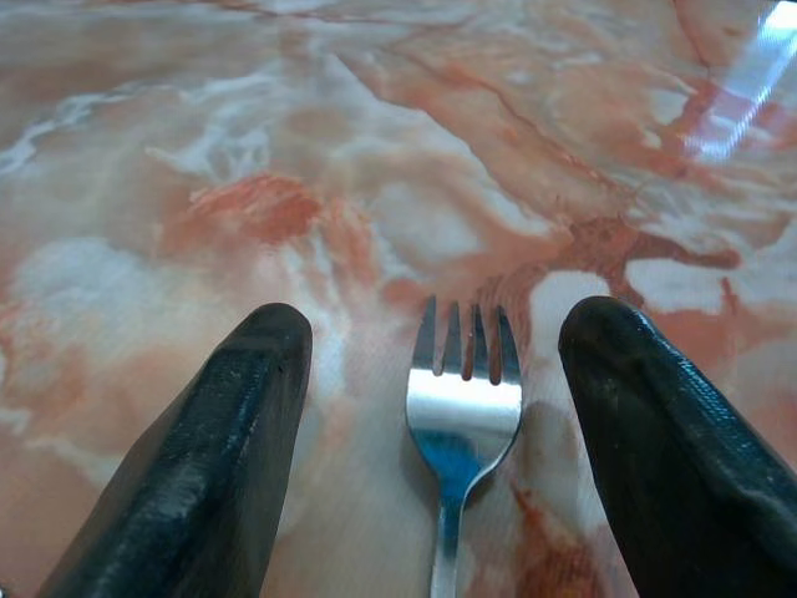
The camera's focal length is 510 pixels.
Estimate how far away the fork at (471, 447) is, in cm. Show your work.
Actual span ≈ 2.0 cm
Edge pixels: (417, 447), (509, 447)
Span in pixels = 509 − 417 = 92 px
Depth = focal length × actual span / span in pixels = 510 × 2.0 / 92 = 11.1 cm
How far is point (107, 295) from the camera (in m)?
0.141
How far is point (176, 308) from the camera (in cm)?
13.9
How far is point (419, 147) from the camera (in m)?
0.198
